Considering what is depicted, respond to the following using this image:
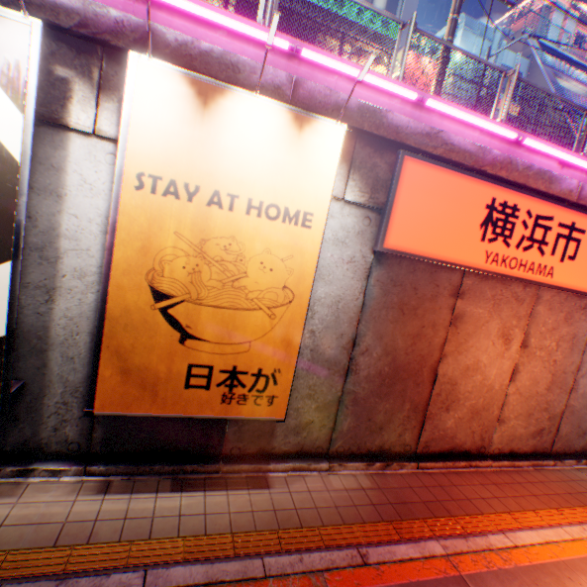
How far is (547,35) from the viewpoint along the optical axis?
2451 cm

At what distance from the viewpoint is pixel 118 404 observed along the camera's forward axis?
416cm

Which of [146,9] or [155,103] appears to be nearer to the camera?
[155,103]

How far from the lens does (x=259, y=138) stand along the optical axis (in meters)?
4.03

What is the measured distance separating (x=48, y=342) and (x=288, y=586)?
4412mm

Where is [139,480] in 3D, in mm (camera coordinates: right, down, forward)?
(-2372, 2870, 4855)

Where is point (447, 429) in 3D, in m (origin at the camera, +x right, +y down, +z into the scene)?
(3.29, 2.89, 6.82)

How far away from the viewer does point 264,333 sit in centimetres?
455

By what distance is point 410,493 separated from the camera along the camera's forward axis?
582 centimetres

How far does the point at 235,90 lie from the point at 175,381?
3.82m

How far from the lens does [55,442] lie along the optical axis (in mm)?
4672

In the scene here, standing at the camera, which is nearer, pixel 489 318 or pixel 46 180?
pixel 46 180

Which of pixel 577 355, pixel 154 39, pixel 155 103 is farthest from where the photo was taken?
pixel 577 355

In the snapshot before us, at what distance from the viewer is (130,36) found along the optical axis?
12.6ft

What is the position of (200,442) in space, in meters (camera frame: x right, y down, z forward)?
(-1.56, 2.50, 5.30)

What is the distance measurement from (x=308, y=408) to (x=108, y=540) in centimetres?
330

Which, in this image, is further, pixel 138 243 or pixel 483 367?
pixel 483 367

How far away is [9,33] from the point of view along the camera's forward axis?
10.4ft

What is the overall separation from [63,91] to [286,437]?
6080 millimetres

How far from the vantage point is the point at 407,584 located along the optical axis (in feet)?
13.6

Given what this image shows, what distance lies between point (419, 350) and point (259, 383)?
132 inches

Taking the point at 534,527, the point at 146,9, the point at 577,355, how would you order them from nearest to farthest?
1. the point at 146,9
2. the point at 534,527
3. the point at 577,355

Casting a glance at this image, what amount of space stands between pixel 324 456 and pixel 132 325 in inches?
169
